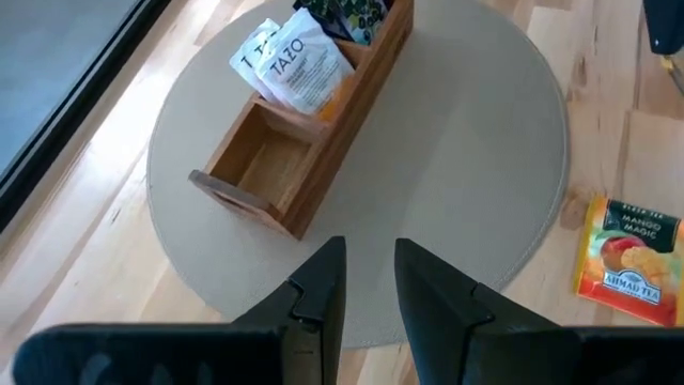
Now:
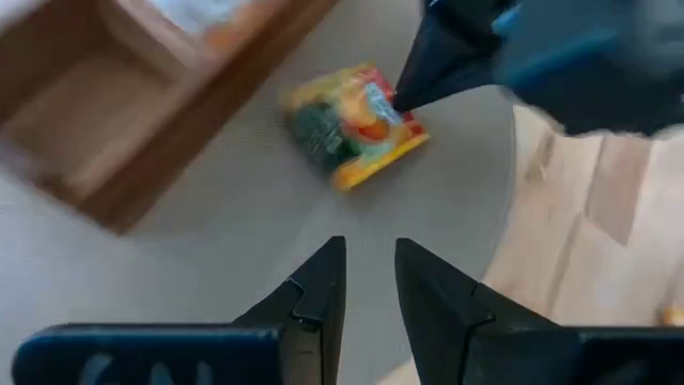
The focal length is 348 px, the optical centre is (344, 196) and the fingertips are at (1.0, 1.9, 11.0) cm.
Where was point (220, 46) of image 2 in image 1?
[330, 115]
